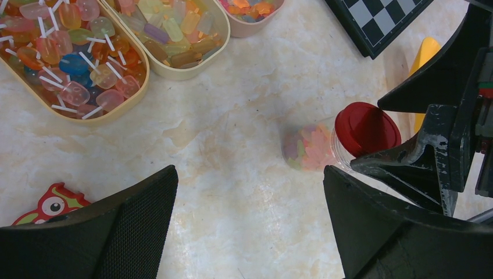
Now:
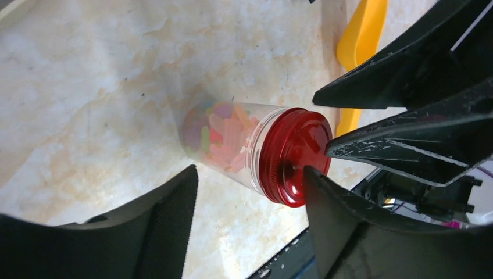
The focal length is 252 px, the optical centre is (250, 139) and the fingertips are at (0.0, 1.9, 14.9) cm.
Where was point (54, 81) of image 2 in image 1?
[215, 96]
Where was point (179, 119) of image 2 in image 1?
[278, 129]
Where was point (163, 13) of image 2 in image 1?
[273, 65]
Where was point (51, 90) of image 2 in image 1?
[213, 101]
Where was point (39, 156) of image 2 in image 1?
[200, 136]
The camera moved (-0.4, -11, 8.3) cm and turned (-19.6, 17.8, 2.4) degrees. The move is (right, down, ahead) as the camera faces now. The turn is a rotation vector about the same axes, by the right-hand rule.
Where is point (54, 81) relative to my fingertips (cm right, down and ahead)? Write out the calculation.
Match in image 1: (215, 96)
Lens distortion: small
With the camera's turn undone = (215, 96) rotated by (19.6, -17.8, -2.4) degrees = (112, -10)
Shift in y = -10 - 81 = -91 px
Pixels from centre = -10 - 139 = -149 px
Depth = (focal length × move down - pixels from centre × move ahead) / shift = (252 × (-11) - (-149) × 8.3) / (-91) = (-2772 - (-1236.7)) / (-91) = -1535.3 / (-91) = 16.9 cm
Right of the camera ≈ -13.3 cm
Down from the camera ≈ -4.0 cm
Offset = (right, down, depth) - fingertips = (-13.3, -4.0, 16.9) - (0.0, 1.9, 14.9) = (-13.3, -5.9, 2.0) cm
Between the fingers? no
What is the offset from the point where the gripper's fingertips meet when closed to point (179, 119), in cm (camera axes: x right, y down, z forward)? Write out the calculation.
Match in image 1: (278, 129)
Lens distortion: small
With the camera's turn undone = (278, 129) rotated by (19.6, -17.8, -2.4) degrees = (195, 37)
Shift in y = 37 - 119 = -82 px
Pixels from centre = 37 - 139 = -102 px
Depth = (focal length × move down - pixels from centre × move ahead) / shift = (252 × (-11) - (-102) × 8.3) / (-82) = (-2772 - (-846.6)) / (-82) = -1925.4 / (-82) = 23.5 cm
Right of the camera = (x - centre x) × depth / focal length = (179 - 250) × 23.5 / 252 = -6.6 cm
Down from the camera = (y - centre y) × depth / focal length = (119 - 139) × 23.5 / 252 = -1.9 cm
Offset = (right, down, depth) - fingertips = (-6.6, -1.9, 23.5) - (0.0, 1.9, 14.9) = (-6.6, -3.8, 8.6) cm
Between the fingers? no
